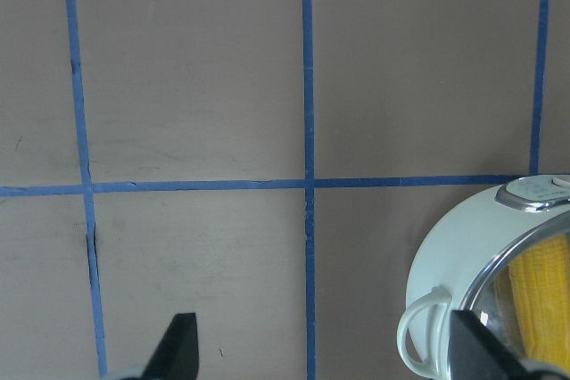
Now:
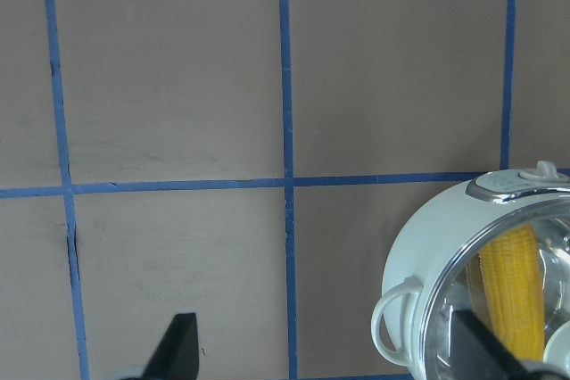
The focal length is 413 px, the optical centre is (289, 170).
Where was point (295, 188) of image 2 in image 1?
[316, 190]
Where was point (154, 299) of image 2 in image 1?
[173, 299]
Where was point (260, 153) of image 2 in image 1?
[281, 154]
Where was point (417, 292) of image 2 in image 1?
[445, 303]
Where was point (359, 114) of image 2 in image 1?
[384, 115]
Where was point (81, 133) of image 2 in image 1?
[101, 132]
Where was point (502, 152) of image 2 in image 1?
[532, 155]
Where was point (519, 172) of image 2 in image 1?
[553, 179]
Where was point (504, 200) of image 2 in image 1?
[537, 208]
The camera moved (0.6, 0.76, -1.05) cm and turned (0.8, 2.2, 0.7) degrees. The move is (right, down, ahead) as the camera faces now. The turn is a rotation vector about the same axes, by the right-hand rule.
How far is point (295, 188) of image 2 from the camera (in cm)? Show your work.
Match in image 1: (316, 190)
Lens distortion: small
Corrected for the turn = (316, 190) rotated by (-0.8, -2.2, -0.7) degrees = (300, 196)
Shift in y = 196 - 188 = 8 px, too small to triangulate
Depth ≈ 45.4 cm
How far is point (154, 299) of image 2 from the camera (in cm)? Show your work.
Match in image 1: (173, 299)
Lens distortion: small
Corrected for the turn = (173, 299) rotated by (-0.8, -2.2, -0.7) degrees = (157, 308)
Shift in y = 308 - 299 = 9 px, too small to triangulate
Depth ≈ 46.4 cm
